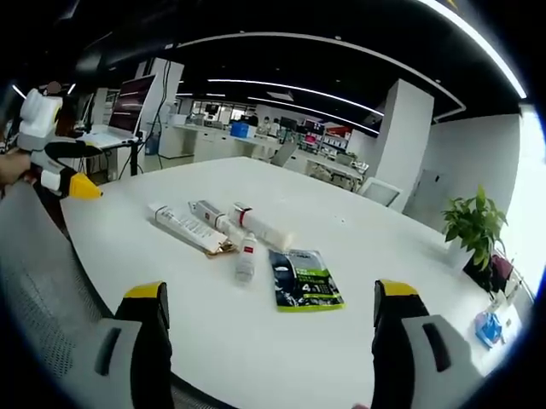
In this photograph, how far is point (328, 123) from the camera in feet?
16.171

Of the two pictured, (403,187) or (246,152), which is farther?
(246,152)

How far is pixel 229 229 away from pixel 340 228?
1.126ft

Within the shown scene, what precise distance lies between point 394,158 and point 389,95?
1117 millimetres

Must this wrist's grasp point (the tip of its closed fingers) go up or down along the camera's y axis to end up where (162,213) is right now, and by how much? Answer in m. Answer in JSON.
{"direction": "up", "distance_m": 0.037}

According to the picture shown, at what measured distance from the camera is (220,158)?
273.3 centimetres

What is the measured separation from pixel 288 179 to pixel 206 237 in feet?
2.208

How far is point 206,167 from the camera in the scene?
0.779 m

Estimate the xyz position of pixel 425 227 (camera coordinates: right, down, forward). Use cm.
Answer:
(103.4, 15.4, 87.3)

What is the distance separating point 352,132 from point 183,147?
179.54 inches

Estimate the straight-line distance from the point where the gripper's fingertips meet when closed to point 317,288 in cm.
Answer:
18.2

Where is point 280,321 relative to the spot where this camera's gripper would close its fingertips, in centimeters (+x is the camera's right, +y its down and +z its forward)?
(0.1, 10.4, 7.8)

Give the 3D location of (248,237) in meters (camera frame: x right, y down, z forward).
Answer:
(-0.042, 0.062, 0.329)

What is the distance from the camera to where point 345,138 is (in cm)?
479.9

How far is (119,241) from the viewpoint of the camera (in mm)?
235

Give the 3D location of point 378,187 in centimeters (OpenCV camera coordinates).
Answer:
(73.4, -11.8, 107.7)

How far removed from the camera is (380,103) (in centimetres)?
317.7

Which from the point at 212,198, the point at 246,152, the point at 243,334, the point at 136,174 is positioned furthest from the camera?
the point at 246,152

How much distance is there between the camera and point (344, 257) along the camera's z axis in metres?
0.384

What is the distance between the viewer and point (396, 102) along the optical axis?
1.784 m

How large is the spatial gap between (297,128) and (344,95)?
173.8 centimetres

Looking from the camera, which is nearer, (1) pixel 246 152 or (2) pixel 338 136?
(1) pixel 246 152

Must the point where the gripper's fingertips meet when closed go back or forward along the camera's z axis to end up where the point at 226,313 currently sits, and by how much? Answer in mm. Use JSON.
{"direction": "forward", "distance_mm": 70}

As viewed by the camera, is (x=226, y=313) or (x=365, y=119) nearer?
(x=226, y=313)

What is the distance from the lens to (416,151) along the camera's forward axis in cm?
188.5

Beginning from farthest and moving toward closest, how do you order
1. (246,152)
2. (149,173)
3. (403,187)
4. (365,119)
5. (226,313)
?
1. (365,119)
2. (246,152)
3. (403,187)
4. (149,173)
5. (226,313)

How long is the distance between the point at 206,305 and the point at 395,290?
0.218 metres
